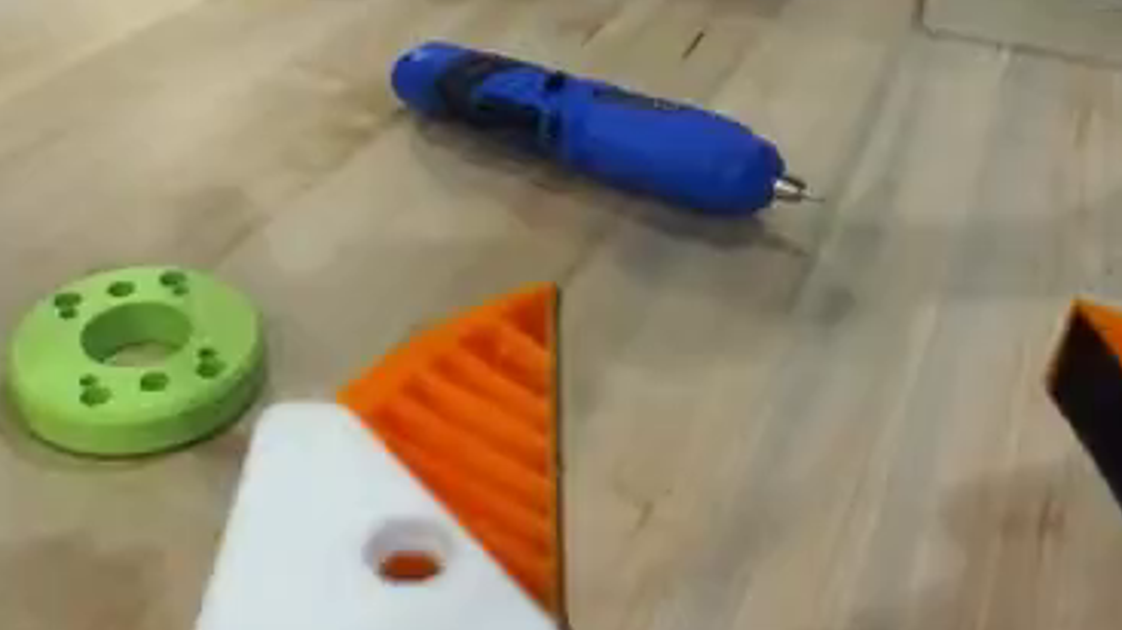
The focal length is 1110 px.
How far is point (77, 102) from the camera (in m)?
0.578
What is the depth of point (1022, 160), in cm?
59.4
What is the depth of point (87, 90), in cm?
58.8
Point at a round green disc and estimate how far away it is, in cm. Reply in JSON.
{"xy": [139, 347], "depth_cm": 42.2}
